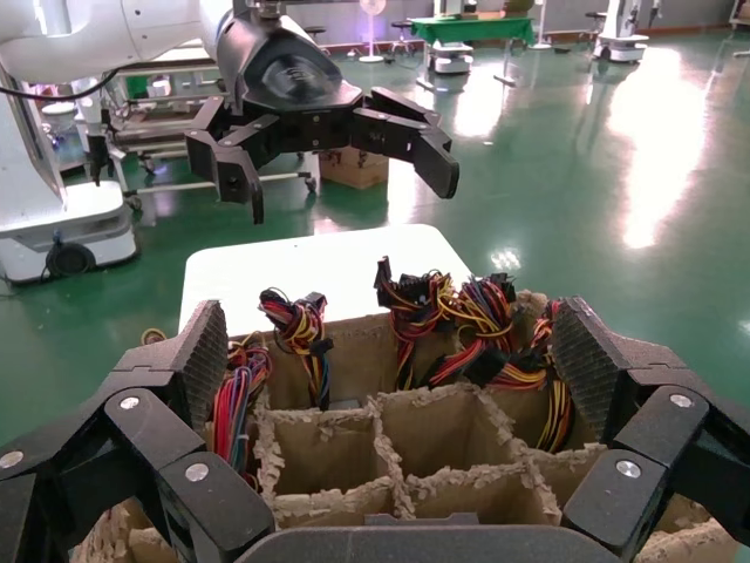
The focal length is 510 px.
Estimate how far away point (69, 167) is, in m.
3.607
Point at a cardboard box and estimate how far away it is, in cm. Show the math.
Pixel: (352, 167)
Endpoints: (320, 159), (388, 176)
Size in the image = sqrt((388 - 320)**2 + (176 - 159)**2) = 70 px
True size ~ 46.1 cm
Distance = focal length * true size / size in the image = 510 * 46.1 / 70 = 335.9 cm
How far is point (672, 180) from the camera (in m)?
3.361
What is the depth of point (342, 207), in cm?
311.2
